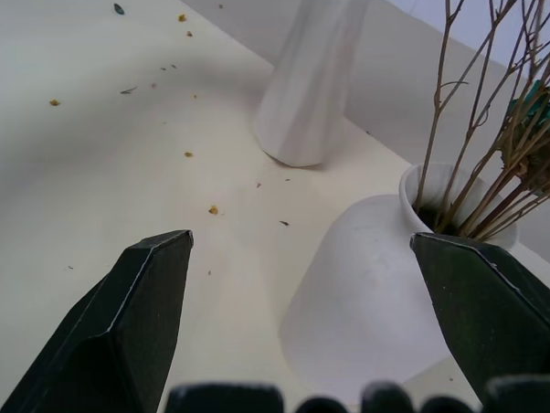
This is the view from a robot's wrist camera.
Prompt: please estimate depth for the squat vase at column 359, row 307
A: 73 millimeters B: 158 millimeters
Response: B

Prompt: Estimate the distance from the camera to point column 349, row 261.
A: 160 millimeters B: 348 millimeters
Response: A

Prompt: Okay, point column 251, row 132 versus point column 449, row 304: which one's closer to the camera?
A: point column 251, row 132 B: point column 449, row 304
Response: B

Prompt: What's the distance between the squat vase at column 359, row 307 and point column 269, row 222?
A: 220 millimeters B: 150 millimeters
Response: B

Prompt: What's the camera's distance to point column 213, row 84?
A: 405 millimeters B: 2085 millimeters C: 699 millimeters D: 1208 millimeters
Response: A

